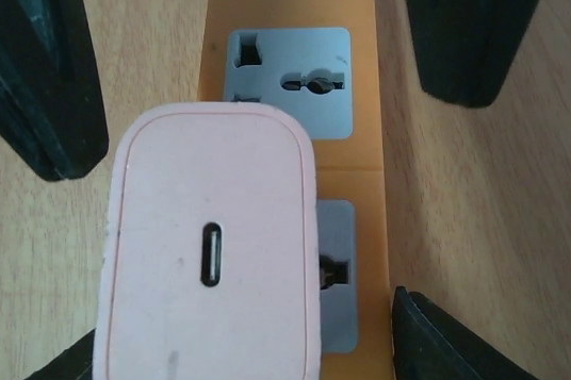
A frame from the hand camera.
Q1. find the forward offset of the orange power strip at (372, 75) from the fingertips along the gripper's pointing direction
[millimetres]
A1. Approximately 40 mm.

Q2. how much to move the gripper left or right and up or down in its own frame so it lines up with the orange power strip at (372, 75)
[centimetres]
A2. You'd move 2.4 cm to the right and 4.6 cm up.

